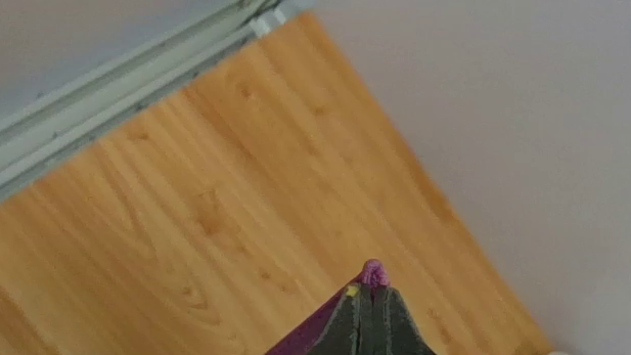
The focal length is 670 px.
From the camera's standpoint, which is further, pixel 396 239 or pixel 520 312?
pixel 520 312

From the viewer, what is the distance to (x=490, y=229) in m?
0.780

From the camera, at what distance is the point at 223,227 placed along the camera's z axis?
0.597m

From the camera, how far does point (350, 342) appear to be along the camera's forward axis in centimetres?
10.7

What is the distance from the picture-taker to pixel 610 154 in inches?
25.36

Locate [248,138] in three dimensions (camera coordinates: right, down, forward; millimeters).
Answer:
(-63, -36, 648)

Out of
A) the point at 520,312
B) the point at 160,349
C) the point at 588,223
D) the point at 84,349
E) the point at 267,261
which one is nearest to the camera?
the point at 84,349

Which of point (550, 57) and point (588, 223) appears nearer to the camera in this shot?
point (550, 57)

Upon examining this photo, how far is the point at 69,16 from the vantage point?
0.455m

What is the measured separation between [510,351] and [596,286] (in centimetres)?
12.8

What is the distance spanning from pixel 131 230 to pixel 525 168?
16.26 inches

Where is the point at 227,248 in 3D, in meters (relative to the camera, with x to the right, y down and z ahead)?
(-0.076, 0.063, 0.591)

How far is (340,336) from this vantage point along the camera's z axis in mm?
110

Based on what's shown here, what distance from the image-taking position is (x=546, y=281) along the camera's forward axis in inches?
30.36

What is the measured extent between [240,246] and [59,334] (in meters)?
0.172

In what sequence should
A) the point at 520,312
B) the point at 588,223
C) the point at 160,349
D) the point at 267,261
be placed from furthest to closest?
the point at 520,312 > the point at 588,223 > the point at 267,261 > the point at 160,349

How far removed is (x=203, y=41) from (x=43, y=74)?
0.192m

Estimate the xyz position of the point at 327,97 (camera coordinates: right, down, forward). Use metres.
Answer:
(0.015, -0.086, 0.731)

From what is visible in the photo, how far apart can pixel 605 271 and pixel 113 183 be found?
0.526 meters

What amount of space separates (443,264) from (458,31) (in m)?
0.260

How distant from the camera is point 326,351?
10.3 centimetres

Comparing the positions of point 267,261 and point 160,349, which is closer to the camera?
point 160,349

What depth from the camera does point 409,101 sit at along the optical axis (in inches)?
29.67
